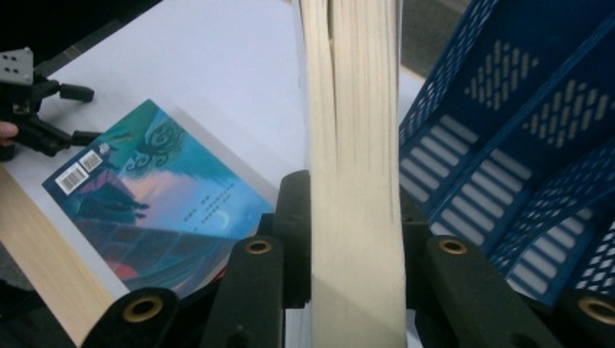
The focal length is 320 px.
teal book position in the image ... (155, 196)
